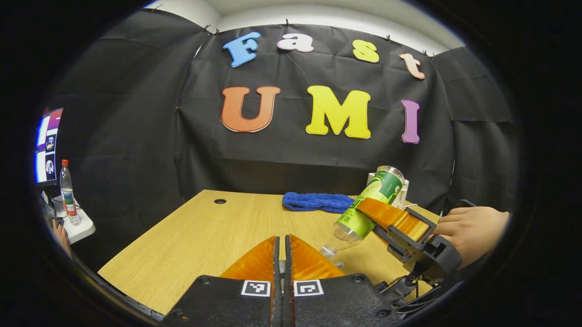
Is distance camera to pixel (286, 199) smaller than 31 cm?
no
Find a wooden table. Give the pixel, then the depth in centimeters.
(199, 238), 33.0 cm
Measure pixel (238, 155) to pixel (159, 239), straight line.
around 55.3 cm
